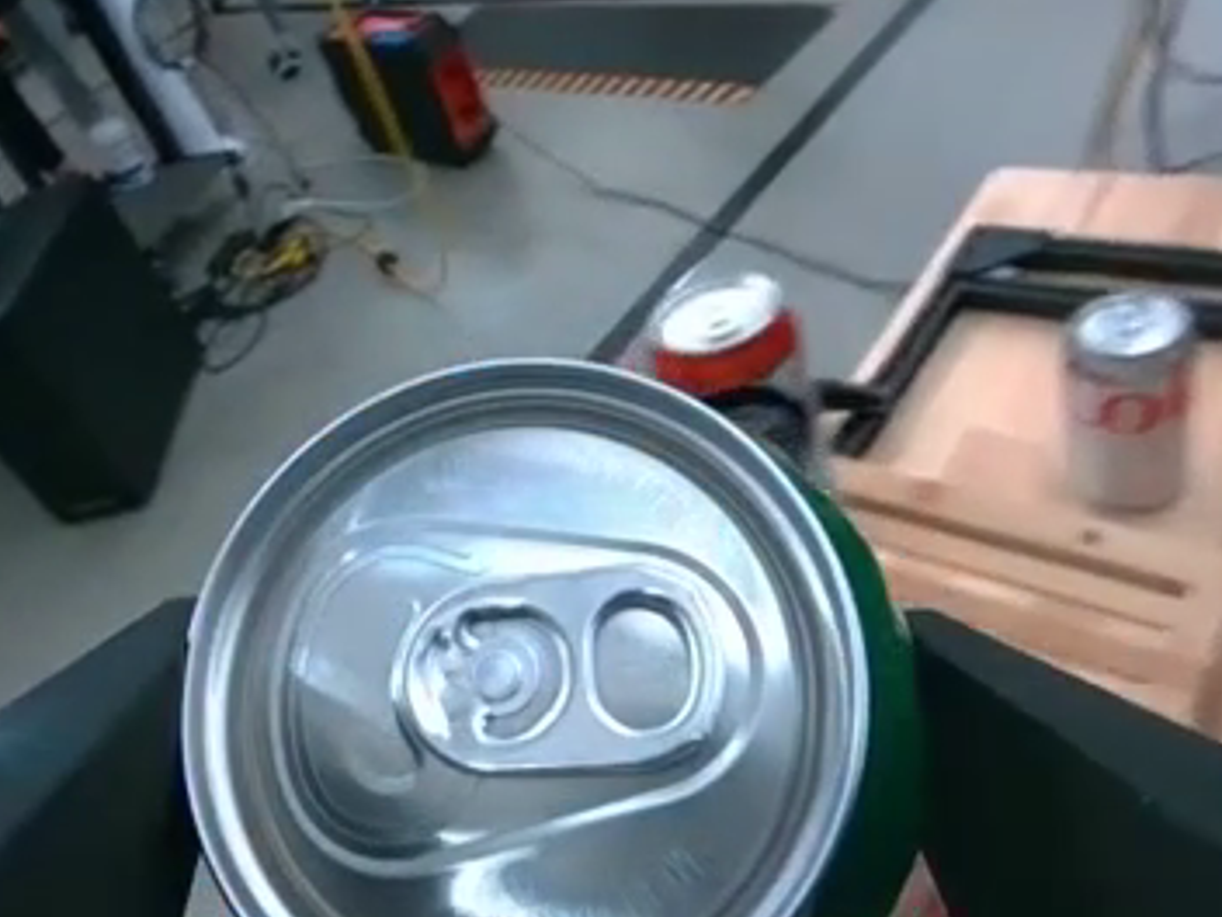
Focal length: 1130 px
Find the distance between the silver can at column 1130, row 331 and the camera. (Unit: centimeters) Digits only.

61.3

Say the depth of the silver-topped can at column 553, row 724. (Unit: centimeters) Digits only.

8.5

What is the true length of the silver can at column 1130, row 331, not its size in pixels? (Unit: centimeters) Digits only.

13.0

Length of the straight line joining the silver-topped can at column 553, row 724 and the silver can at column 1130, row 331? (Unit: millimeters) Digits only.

648

